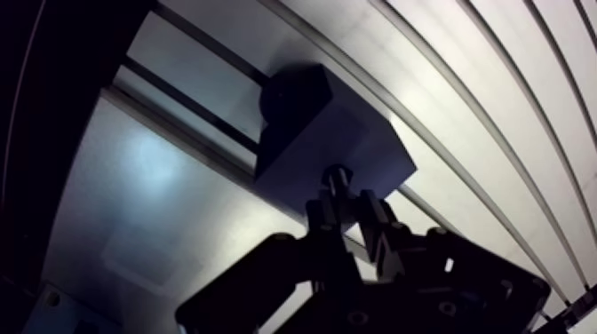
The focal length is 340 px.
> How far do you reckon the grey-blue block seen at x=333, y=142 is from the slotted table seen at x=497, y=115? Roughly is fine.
around 17 centimetres
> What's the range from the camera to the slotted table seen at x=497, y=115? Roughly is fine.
around 26 centimetres
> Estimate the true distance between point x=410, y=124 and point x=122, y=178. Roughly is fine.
around 26 centimetres
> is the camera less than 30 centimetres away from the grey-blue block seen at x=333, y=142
yes
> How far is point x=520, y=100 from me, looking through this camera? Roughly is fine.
around 25 centimetres
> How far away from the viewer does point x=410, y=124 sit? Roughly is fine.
around 27 centimetres
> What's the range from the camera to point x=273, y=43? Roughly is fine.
around 23 centimetres
